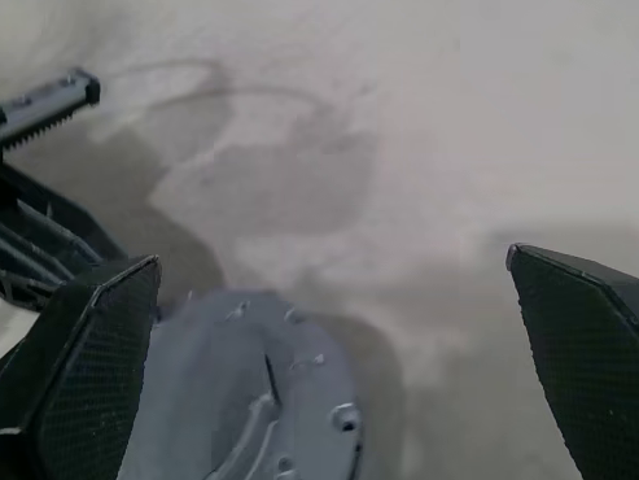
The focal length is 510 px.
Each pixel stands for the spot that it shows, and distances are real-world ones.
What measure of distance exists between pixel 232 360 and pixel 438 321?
6.9 cm

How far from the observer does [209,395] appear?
12.0cm

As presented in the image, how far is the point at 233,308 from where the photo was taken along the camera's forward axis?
136 millimetres

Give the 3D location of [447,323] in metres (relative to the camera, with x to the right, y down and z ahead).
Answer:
(0.039, 0.026, 0.162)

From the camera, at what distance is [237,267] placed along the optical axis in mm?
188

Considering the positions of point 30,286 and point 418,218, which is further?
point 418,218

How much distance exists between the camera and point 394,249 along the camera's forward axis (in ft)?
0.60

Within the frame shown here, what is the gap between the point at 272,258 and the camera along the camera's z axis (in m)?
0.19

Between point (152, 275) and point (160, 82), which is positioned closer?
point (152, 275)

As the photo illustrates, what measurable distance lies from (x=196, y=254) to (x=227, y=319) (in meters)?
0.07

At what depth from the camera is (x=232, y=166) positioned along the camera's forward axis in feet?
0.72

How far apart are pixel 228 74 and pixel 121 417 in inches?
8.62

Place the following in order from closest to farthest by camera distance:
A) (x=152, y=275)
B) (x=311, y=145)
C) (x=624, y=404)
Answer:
(x=624, y=404), (x=152, y=275), (x=311, y=145)

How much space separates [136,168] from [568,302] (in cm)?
19.4

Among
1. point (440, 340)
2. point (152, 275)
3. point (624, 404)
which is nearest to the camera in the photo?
point (624, 404)

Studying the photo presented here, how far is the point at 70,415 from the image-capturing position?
6.2cm

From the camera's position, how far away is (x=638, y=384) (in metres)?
0.07

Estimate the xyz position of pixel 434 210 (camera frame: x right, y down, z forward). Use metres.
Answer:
(0.042, -0.011, 0.189)

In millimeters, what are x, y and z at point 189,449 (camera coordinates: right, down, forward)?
(-28, 46, 112)

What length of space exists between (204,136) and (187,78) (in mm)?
51

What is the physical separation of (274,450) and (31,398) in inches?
2.64

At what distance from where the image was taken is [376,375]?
0.512 ft

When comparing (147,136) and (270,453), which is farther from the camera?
(147,136)
